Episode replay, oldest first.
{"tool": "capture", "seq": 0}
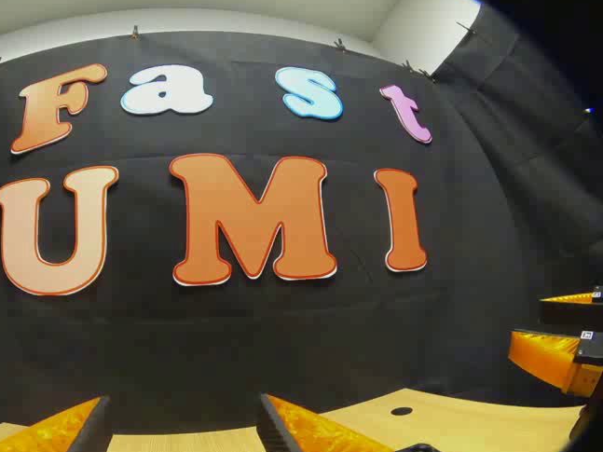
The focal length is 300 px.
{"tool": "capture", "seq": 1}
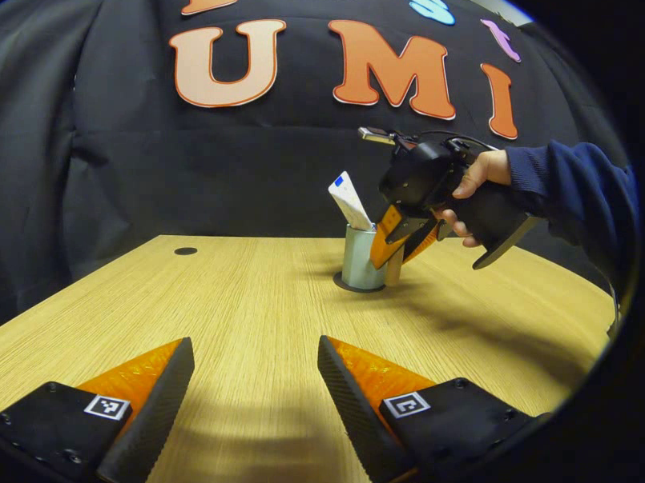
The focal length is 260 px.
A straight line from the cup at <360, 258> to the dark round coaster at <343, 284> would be 78 mm long.
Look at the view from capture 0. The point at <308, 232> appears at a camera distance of 694 mm.
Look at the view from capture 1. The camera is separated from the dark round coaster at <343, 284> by 492 mm.
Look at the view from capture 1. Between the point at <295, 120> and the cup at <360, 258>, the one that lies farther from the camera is the point at <295, 120>.
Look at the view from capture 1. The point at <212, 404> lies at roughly 189 mm from the camera.
